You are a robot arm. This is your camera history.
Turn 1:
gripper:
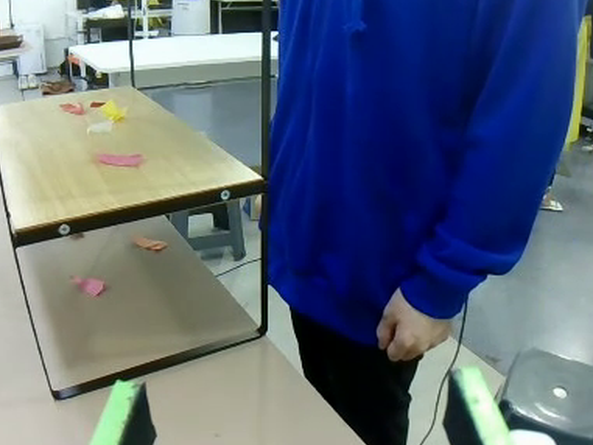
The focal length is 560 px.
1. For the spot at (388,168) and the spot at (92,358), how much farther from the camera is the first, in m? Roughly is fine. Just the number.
0.10
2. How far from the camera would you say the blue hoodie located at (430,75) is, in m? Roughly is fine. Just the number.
0.52
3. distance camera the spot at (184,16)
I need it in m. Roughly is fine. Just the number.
5.56
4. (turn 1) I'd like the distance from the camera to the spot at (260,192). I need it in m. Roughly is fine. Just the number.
0.46
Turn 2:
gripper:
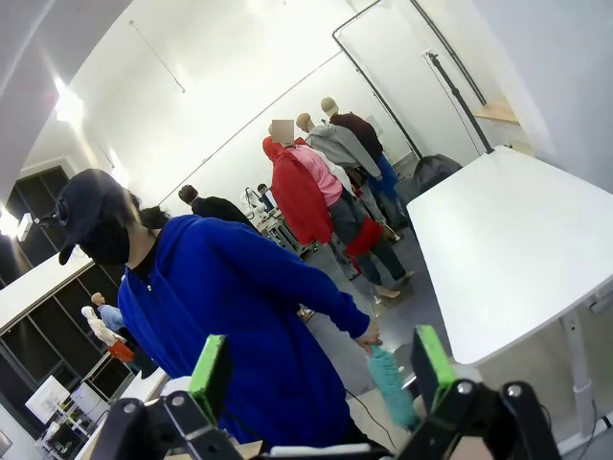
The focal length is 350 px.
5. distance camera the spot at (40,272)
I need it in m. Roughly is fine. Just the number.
5.57
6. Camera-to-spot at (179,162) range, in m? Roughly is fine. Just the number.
5.88
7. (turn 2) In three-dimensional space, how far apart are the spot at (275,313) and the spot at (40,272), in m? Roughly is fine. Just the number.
7.23
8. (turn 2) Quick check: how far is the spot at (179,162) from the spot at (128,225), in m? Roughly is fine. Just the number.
5.64
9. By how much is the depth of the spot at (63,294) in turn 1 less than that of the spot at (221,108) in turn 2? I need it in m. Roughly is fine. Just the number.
4.91
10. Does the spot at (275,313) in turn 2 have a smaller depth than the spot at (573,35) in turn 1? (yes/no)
no
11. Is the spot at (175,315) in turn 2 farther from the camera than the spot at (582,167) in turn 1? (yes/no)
no
